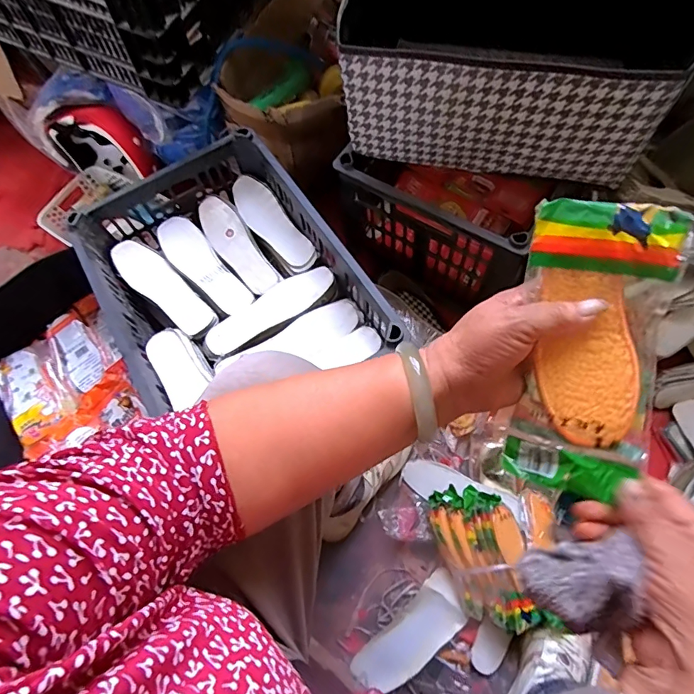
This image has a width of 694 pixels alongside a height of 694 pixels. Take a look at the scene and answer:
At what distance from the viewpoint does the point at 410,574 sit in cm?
73.3

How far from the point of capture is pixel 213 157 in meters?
0.773

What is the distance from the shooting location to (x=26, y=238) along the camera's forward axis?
3.502 feet

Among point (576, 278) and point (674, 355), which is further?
point (674, 355)

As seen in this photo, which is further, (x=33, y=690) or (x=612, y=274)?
(x=612, y=274)

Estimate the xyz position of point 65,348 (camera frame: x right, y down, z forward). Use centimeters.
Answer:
(-56.8, 0.4, 90.1)

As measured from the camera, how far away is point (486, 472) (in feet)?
2.516

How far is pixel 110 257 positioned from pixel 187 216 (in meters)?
0.152

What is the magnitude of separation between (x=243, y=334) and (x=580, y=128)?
21.70 inches

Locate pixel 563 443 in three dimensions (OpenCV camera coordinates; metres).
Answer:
(0.150, 0.067, 0.310)

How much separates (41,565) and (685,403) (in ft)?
3.095

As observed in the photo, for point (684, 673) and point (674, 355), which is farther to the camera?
point (674, 355)

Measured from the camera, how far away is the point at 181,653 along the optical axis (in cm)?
22.5

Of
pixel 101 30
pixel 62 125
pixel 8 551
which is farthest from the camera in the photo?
pixel 62 125

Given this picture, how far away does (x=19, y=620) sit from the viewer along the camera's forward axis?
16.9 centimetres

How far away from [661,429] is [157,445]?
0.836 m

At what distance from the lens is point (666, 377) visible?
78.7 cm

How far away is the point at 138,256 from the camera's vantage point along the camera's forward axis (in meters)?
0.813

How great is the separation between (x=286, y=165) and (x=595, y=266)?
0.701m

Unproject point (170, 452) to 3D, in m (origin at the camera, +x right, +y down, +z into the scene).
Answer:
(-0.113, 0.067, 0.286)

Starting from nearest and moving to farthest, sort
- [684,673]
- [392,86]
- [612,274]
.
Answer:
[684,673] < [612,274] < [392,86]

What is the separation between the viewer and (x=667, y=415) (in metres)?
0.793

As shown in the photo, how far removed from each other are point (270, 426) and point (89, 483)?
104 mm
